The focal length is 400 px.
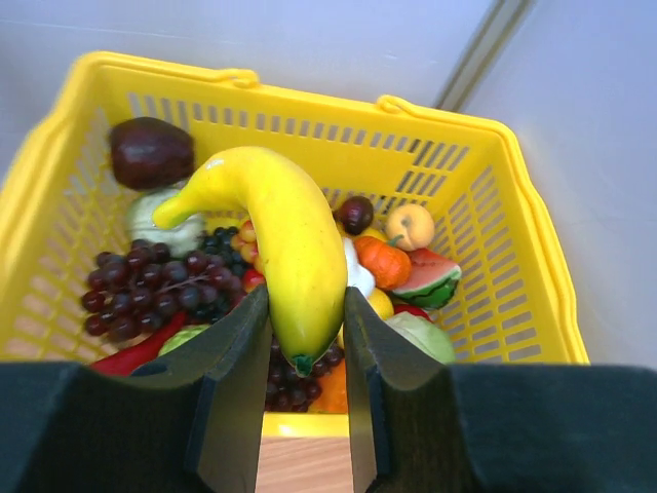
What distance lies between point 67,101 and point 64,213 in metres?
0.095

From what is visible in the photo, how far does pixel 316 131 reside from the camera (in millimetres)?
444

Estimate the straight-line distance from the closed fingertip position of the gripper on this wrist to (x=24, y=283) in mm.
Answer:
243

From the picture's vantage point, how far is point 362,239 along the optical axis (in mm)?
484

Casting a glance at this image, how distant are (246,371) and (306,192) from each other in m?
0.088

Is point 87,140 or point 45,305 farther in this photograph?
point 87,140

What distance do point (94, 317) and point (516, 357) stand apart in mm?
393

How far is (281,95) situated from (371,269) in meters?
0.212

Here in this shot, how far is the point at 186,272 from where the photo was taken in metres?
0.364

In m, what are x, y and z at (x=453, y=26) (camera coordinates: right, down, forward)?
(0.143, -0.244, 0.443)

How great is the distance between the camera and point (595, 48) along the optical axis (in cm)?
34.1

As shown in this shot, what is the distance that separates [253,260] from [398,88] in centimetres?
28.7

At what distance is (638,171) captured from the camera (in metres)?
0.311

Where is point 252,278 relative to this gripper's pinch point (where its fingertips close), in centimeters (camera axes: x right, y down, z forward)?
(-7.0, 1.7, 26.7)

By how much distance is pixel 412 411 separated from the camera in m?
0.043

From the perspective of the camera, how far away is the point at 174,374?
0.228ft

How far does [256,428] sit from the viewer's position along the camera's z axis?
3.85 inches

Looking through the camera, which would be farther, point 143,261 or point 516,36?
point 516,36

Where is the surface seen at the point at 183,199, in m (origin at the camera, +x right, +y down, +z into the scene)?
(-0.081, -0.025, 0.228)

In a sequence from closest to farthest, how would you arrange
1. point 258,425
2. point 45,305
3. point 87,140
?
1. point 258,425
2. point 45,305
3. point 87,140

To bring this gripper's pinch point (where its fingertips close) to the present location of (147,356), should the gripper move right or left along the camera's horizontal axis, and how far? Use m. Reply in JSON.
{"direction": "left", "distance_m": 0.146}

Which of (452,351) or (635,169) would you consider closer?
(635,169)

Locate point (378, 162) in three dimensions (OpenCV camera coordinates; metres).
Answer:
(0.063, -0.097, 0.479)

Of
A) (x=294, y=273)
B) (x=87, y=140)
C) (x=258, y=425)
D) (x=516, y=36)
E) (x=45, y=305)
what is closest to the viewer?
(x=258, y=425)

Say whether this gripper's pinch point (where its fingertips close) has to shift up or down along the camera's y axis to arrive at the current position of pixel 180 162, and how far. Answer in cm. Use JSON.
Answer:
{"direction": "up", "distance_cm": 10.1}

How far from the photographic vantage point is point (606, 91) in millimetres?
334

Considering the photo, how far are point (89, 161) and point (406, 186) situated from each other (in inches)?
13.97
